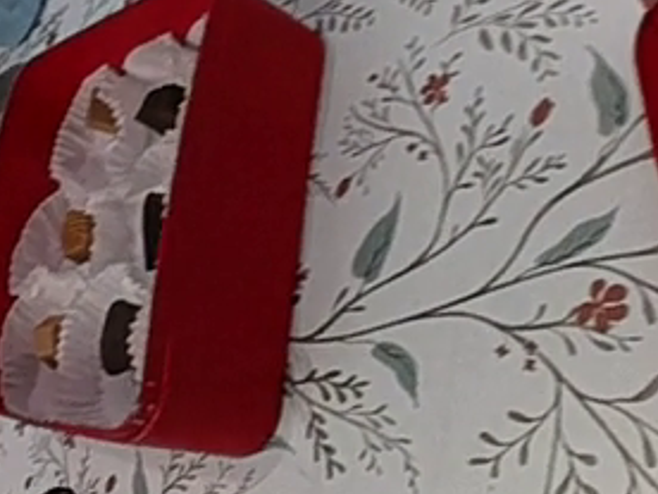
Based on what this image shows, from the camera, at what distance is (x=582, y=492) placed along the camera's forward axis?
209 millimetres

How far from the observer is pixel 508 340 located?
239 millimetres

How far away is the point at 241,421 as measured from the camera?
28.3cm

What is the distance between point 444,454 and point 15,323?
0.256 m

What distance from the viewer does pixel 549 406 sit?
0.224 metres

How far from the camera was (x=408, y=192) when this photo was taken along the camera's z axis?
0.281 meters

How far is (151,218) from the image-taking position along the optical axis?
1.112ft

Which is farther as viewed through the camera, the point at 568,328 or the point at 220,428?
the point at 220,428

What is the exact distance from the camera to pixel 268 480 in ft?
0.955

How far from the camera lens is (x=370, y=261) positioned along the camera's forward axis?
11.20 inches

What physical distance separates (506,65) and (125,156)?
0.197m

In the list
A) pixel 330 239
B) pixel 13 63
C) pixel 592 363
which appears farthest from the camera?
pixel 13 63

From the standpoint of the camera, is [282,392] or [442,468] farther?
[282,392]

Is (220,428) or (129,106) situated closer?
(220,428)

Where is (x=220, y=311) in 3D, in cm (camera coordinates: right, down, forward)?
(-3.7, 2.2, 28.0)

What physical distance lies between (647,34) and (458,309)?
102 mm

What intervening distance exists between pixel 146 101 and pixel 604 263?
0.231 metres

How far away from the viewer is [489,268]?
25.0cm

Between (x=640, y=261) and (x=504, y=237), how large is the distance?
0.047m

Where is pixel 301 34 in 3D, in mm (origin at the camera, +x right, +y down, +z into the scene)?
(-12, -86, 325)

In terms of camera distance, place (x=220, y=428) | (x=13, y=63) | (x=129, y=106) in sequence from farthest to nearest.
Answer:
(x=13, y=63), (x=129, y=106), (x=220, y=428)

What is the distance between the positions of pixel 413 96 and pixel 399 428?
118 mm

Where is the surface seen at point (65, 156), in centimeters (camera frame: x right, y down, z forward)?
(-14.5, -4.6, 43.0)
